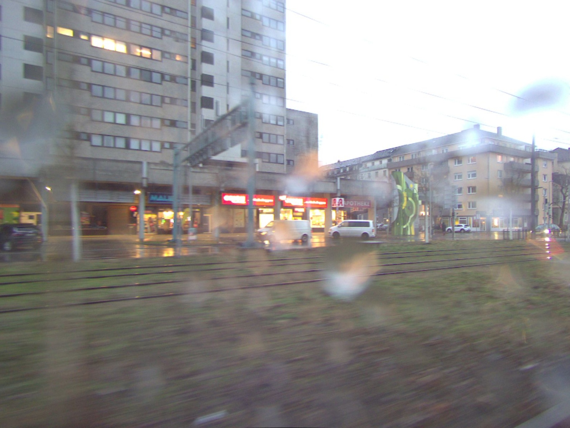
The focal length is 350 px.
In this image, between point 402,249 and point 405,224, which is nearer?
point 402,249

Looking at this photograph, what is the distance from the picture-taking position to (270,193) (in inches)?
1533

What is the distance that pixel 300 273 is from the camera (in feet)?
29.8

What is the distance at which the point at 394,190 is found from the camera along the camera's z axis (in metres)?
47.1

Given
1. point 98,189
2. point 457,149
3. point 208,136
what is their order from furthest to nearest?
point 457,149
point 98,189
point 208,136

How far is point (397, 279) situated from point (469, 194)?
219 feet

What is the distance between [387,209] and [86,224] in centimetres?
3157

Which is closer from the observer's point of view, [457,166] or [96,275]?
[96,275]

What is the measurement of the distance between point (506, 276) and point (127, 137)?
142ft

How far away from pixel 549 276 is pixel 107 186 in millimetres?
37122

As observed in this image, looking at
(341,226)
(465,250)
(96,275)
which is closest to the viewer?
(96,275)

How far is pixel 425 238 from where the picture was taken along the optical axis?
76.2 feet

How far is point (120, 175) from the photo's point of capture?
30205 millimetres

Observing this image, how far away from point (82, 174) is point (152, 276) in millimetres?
24731

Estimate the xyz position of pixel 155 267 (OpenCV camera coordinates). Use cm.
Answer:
(-373, 147, 1009)

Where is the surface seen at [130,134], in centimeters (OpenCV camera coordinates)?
(-1868, -922, 4262)

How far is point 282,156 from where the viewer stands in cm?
5316

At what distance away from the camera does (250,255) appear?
13.5 meters

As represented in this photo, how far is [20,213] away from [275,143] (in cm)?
3205

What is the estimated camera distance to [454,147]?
68.1m

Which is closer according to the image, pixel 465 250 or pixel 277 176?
pixel 465 250

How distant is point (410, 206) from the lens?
48.5 meters

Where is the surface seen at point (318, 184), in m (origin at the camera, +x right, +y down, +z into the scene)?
(3.84, -3.26, 40.35)
